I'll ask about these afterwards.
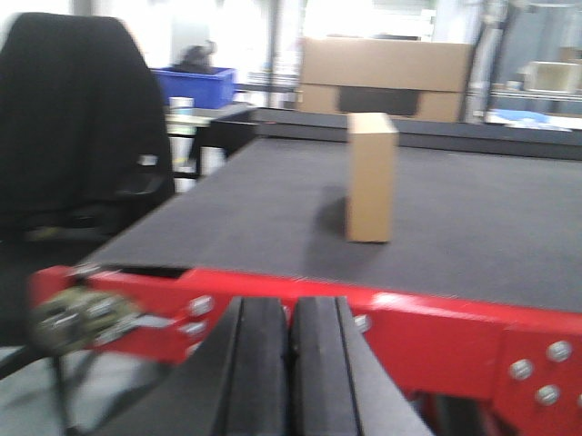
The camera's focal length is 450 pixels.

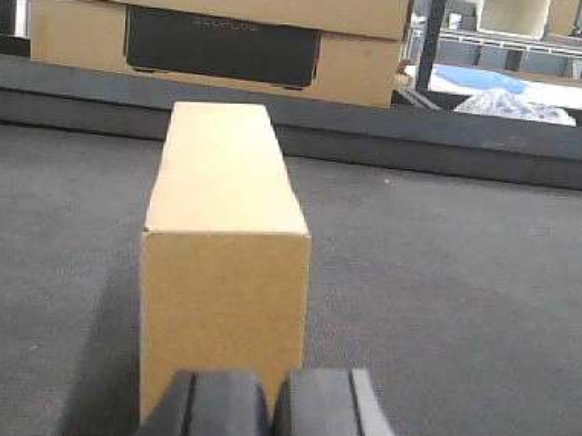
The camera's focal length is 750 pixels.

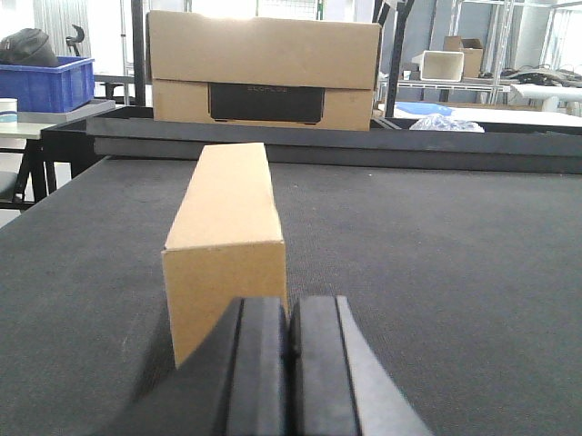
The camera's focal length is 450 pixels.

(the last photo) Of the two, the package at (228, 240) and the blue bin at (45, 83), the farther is the blue bin.
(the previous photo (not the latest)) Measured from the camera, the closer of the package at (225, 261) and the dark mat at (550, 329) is the package.
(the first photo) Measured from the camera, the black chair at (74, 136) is 106.2 centimetres away.
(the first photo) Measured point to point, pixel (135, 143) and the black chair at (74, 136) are 13.6 centimetres apart.
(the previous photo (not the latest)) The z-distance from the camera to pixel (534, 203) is 93.3 centimetres.
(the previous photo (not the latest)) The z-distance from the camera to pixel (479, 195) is 93.8 centimetres.
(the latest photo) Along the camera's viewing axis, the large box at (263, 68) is 93.8 centimetres out.
